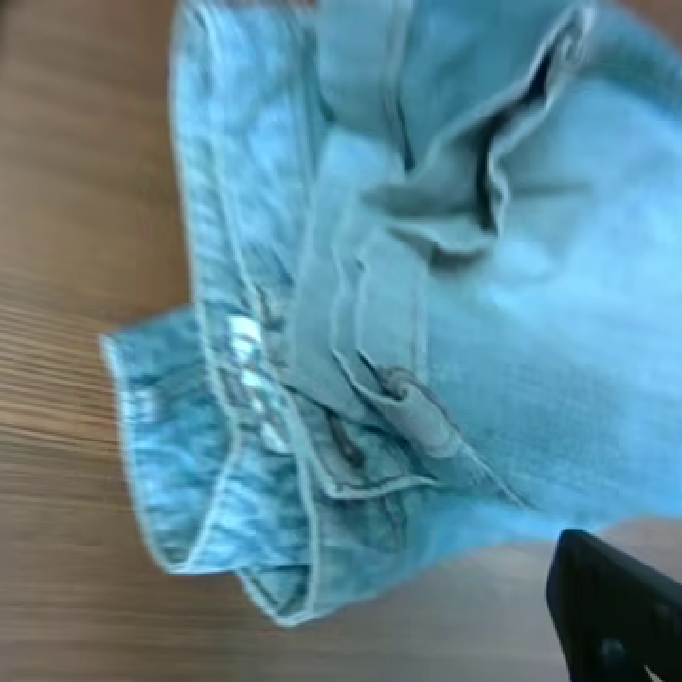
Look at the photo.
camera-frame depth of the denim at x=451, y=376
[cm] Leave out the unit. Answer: 24.2
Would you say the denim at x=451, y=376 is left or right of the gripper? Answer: right
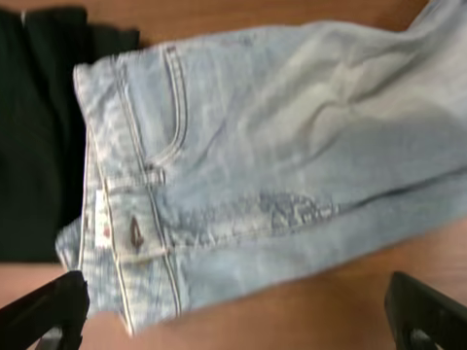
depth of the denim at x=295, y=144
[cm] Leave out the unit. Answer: 28.4
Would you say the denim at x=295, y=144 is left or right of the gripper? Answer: right
